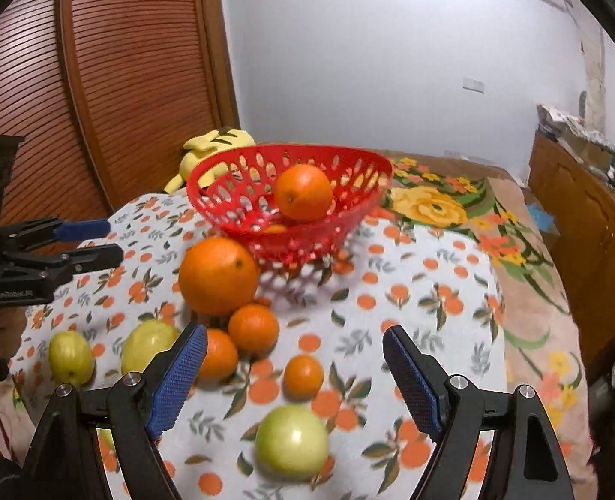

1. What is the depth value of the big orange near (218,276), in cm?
21.1 centimeters.
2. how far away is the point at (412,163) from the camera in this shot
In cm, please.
118.9 centimeters.
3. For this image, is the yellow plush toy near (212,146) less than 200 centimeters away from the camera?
Yes.
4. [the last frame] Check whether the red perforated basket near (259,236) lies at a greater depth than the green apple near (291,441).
Yes.
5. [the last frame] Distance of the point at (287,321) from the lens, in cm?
25.7 centimeters.
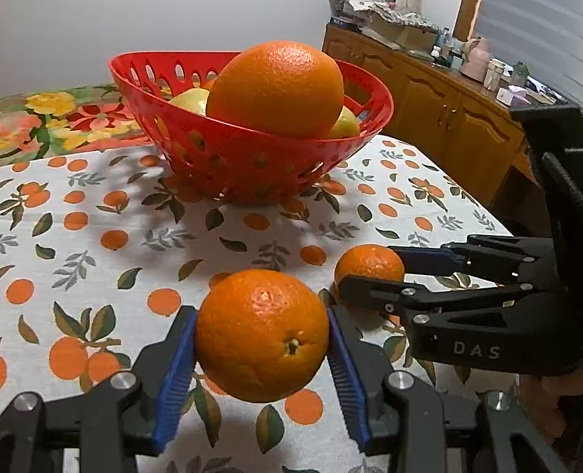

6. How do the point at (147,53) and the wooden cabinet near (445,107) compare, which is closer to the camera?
The point at (147,53).
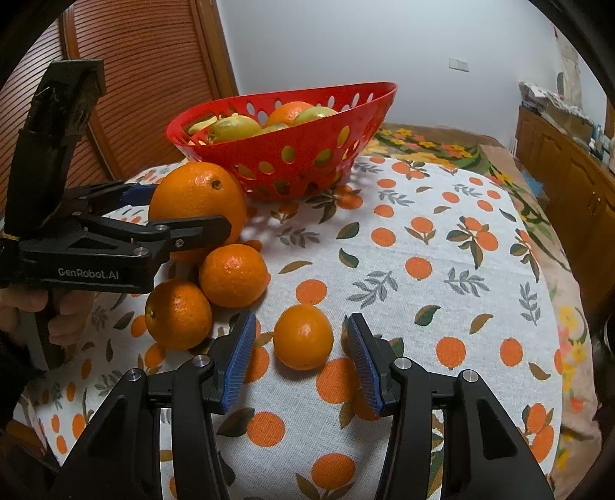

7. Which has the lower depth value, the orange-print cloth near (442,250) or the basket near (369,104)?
The basket.
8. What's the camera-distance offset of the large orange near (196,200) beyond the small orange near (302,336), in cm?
2.3 centimeters.
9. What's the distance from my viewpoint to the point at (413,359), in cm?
11.5 centimeters.
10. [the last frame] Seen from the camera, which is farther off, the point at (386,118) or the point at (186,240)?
The point at (386,118).
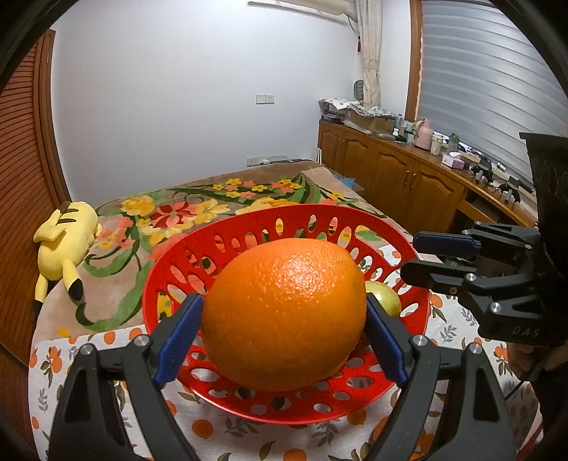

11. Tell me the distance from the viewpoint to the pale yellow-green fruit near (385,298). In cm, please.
16.2 centimeters.
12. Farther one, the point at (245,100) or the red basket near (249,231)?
The point at (245,100).
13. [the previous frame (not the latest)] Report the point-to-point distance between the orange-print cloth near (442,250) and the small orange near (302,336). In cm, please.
13.1 centimeters.
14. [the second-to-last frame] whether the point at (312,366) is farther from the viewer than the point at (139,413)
Yes.
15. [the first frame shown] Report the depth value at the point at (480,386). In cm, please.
18.1 centimeters.
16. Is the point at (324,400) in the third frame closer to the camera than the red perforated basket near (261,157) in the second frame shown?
Yes.
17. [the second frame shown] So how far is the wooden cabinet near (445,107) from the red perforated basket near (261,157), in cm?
150.8 centimeters.
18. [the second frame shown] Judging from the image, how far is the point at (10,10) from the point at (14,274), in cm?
201.0 centimeters.
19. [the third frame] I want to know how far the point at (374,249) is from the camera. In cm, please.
17.7 centimeters.
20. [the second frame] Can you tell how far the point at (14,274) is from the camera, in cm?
17.4 centimeters.
